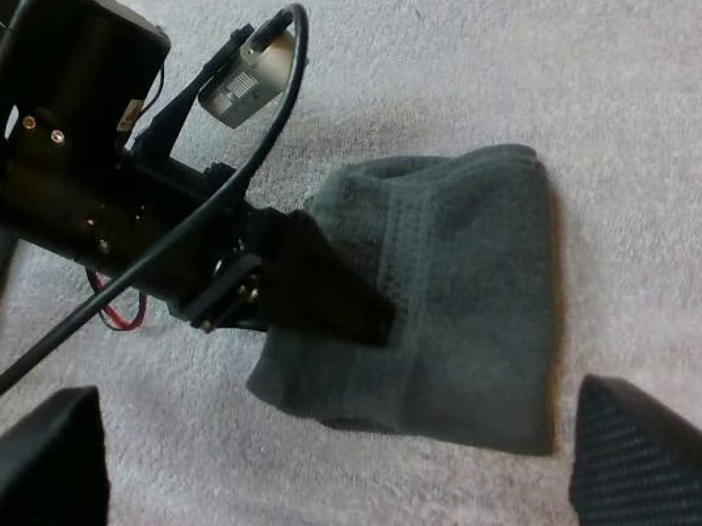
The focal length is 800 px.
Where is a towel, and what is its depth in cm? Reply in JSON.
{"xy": [452, 303], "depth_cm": 38.8}
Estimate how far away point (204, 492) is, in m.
0.407
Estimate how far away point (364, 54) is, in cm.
47.5
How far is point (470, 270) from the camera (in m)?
0.389
